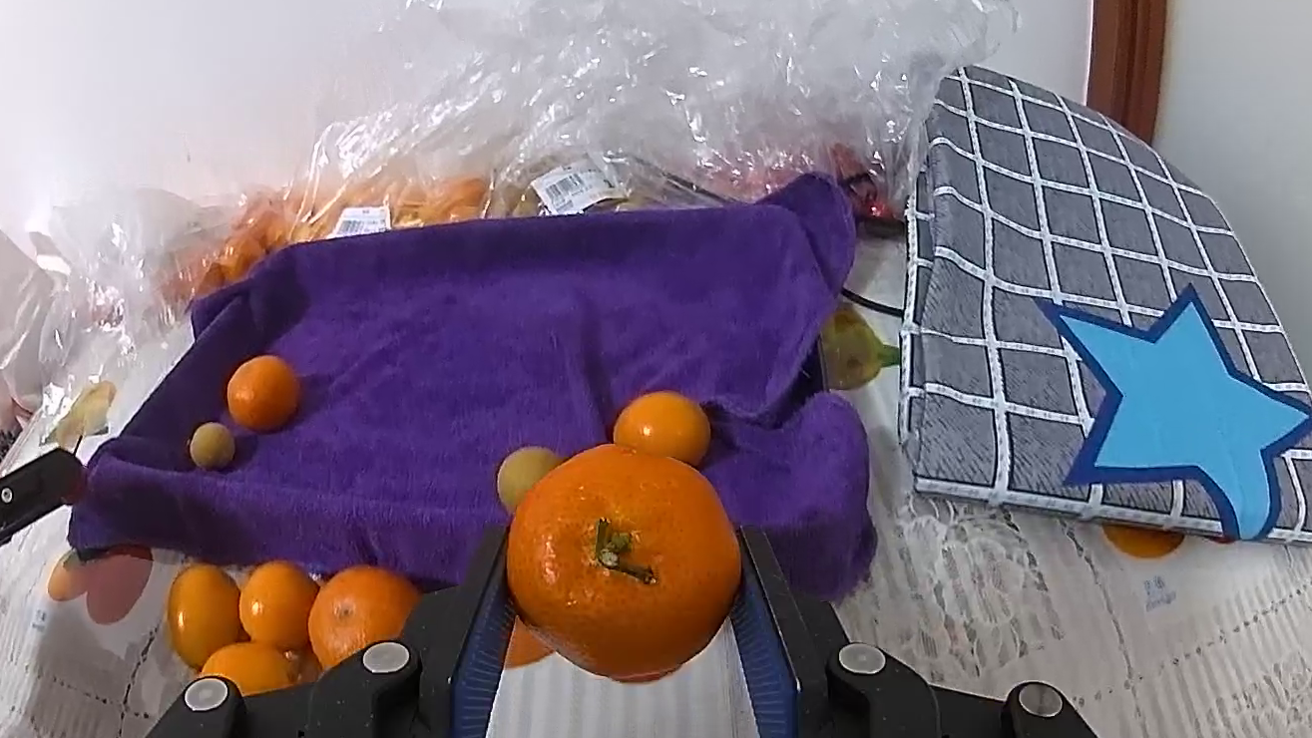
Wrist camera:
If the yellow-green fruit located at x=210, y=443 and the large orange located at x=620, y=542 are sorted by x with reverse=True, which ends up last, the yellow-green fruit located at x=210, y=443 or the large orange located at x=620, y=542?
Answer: The yellow-green fruit.
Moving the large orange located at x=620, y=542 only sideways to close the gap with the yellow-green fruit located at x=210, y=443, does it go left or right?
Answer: Left.
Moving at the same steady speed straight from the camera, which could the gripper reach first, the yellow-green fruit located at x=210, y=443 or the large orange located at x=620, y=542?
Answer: The large orange.
